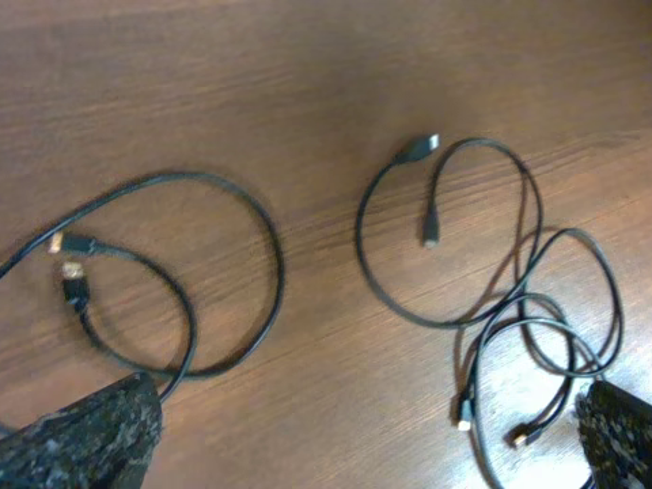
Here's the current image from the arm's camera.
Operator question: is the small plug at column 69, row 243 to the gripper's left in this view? Yes
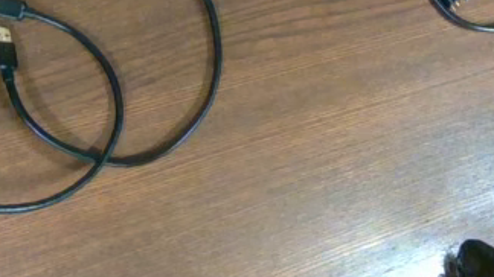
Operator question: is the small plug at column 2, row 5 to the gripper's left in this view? Yes
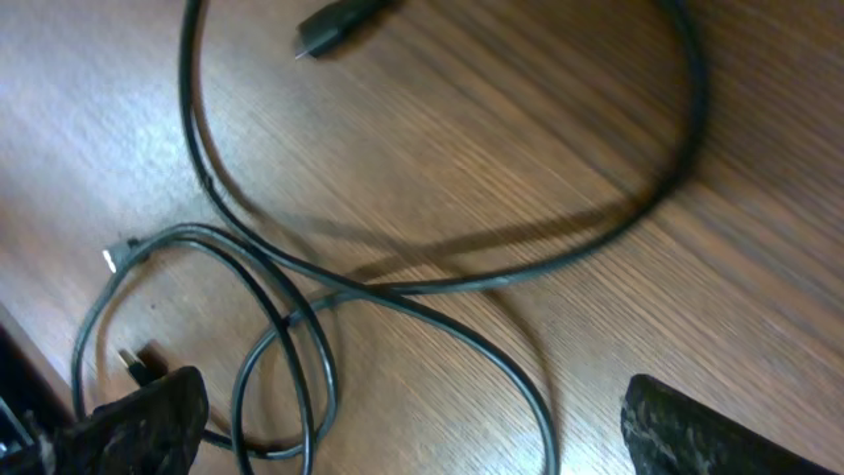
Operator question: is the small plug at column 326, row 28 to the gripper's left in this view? Yes
